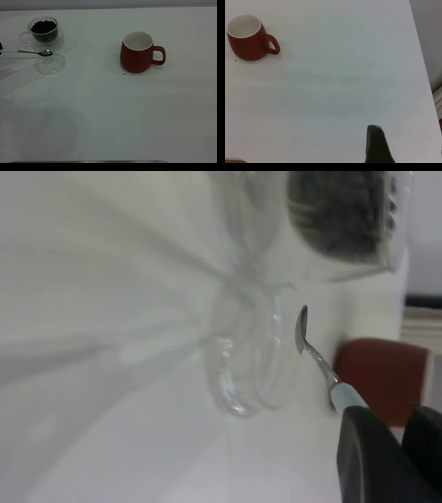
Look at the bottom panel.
The distance from the camera to the lid at 248,358 is 257 mm.
The distance from the camera to the spoon at 314,355 is 381 mm.
The distance from the camera to the surface at 43,462 is 133 mm.
The distance from the camera to the surface at 85,268 is 140 mm.
The distance from the camera to the surface at 46,403 is 132 mm.
The distance from the camera to the surface at 421,196 is 692 mm.
Seen from the camera, of the surface at 117,275 and the surface at 199,458 the further one is the surface at 199,458.
The distance between the lens and the surface at 318,231 is 205 mm.
